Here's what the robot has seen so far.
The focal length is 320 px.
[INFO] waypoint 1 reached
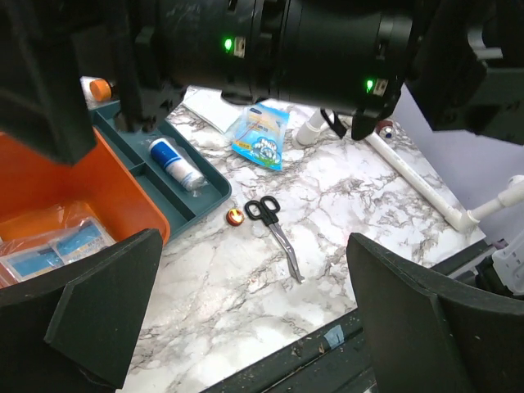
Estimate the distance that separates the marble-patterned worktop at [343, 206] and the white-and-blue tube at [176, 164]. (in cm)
About 32 centimetres
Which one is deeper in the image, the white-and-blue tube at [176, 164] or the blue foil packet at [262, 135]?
The blue foil packet
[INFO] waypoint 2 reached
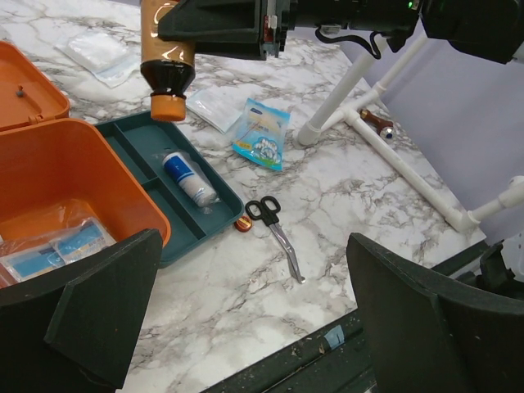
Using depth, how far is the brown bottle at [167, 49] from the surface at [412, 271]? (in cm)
About 25 centimetres
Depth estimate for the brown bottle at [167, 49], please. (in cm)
About 26 centimetres
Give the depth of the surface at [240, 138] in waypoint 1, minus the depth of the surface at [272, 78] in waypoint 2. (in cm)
-18 centimetres
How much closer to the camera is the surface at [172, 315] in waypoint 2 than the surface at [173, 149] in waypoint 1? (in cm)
10 centimetres
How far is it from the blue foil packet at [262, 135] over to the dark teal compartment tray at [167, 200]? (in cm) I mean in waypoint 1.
About 22 centimetres
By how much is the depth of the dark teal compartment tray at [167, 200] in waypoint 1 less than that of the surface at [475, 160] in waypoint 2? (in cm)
34 centimetres
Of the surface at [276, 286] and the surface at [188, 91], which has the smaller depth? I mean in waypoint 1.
The surface at [276, 286]
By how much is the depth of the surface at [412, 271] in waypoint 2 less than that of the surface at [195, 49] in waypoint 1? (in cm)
3 centimetres
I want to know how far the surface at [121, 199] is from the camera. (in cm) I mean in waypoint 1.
About 32 centimetres
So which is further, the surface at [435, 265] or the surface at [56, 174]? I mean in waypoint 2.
The surface at [435, 265]
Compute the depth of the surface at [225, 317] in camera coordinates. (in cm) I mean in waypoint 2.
About 39 centimetres
